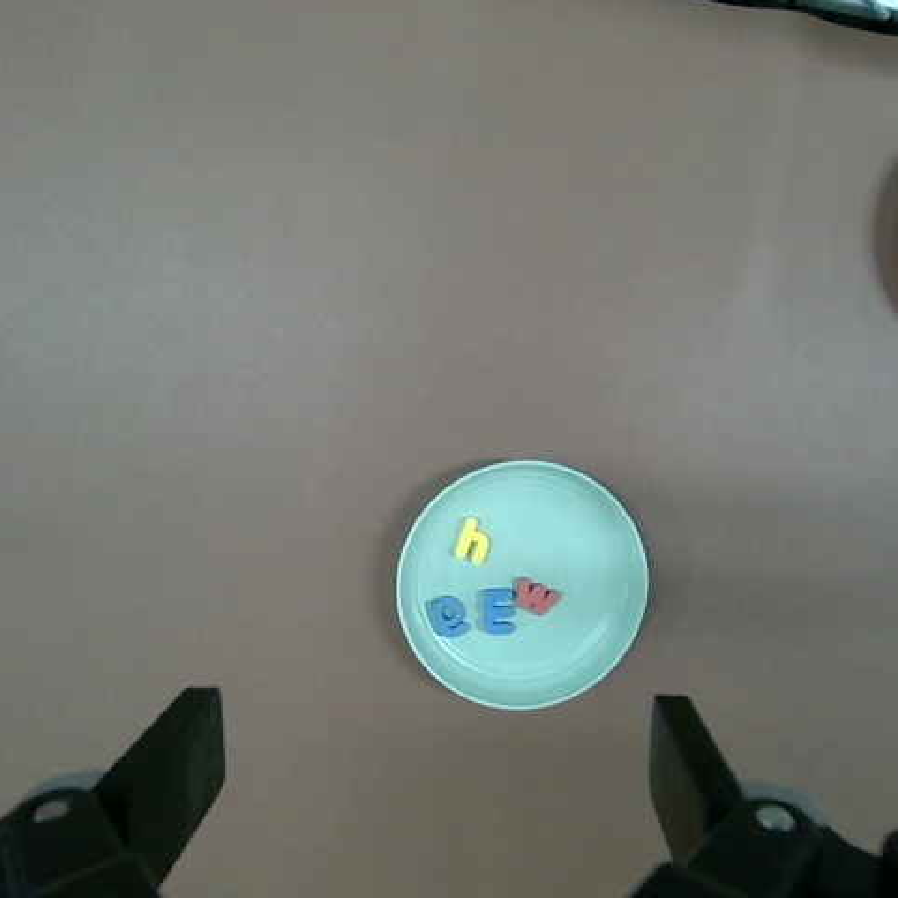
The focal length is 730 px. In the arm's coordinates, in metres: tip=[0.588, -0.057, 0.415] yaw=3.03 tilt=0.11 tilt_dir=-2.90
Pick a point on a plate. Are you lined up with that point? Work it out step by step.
Plate: at (550, 527)
Spot straight below the gripper: (417, 508)
Gap right in the image ≈ 0.106 m
Gap up in the image ≈ -0.018 m
Image right, in the arm's axes = (cos(yaw), sin(yaw)) = (cos(3.03), sin(3.03)) = (-0.994, 0.111)
Image up, in the arm's axes = (-sin(yaw), cos(yaw)) = (-0.111, -0.994)
Move = gap right * image right + gap up * image up = 0.106 * (-0.994, 0.111) + (-0.018) * (-0.111, -0.994) = (-0.103, 0.030) m
Target = tip + move = (0.588, -0.057) + (-0.103, 0.030) = (0.485, -0.027) m
Length of the move = sqrt((-0.103)^2 + 0.030^2) = 0.107 m
Lined up (within 0.02 m)? 0.107 >= 0.02, so no
